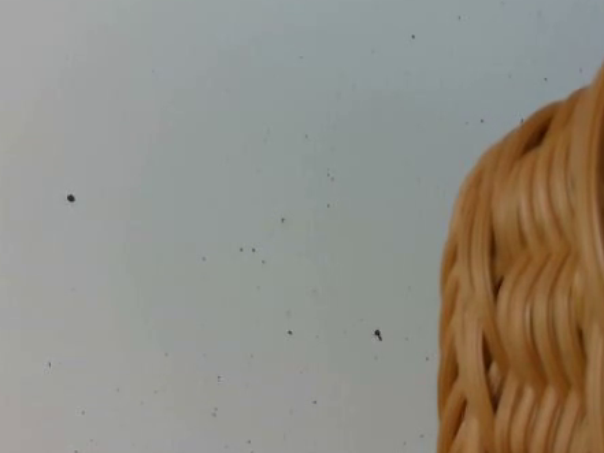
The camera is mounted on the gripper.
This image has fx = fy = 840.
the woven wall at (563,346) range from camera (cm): 11.1
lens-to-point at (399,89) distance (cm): 32.9
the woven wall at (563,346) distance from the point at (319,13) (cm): 23.2
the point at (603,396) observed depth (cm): 10.1
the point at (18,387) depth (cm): 24.5
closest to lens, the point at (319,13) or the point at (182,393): point at (182,393)
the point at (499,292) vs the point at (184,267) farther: point at (184,267)
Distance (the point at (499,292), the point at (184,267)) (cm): 15.9
